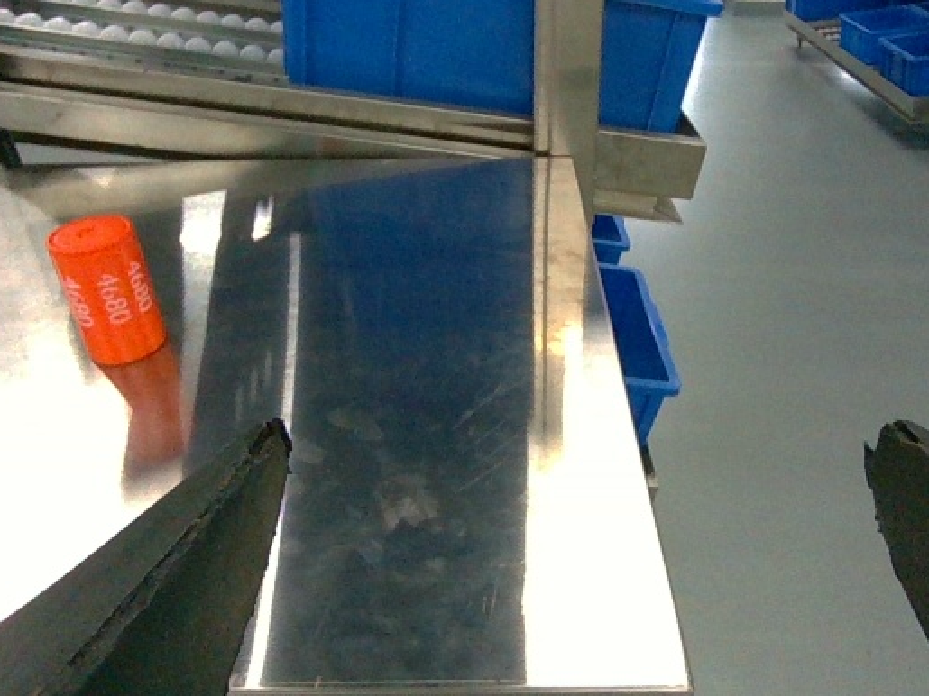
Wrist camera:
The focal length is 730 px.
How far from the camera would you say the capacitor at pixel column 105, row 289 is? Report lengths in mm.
Around 424mm
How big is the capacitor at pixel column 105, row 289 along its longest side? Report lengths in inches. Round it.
Around 4in
